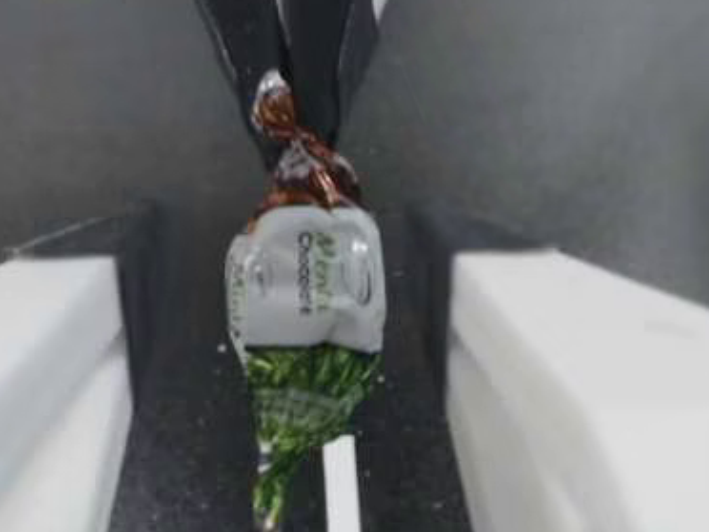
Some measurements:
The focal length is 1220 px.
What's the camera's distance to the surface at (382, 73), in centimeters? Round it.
45 centimeters

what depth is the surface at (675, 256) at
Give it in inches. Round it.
16 inches

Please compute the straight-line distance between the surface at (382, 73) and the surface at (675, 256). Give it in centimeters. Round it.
13 centimeters

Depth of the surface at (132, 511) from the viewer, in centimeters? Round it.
35 centimeters

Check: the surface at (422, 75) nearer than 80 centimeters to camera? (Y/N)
Y

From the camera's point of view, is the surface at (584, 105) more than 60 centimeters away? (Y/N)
N

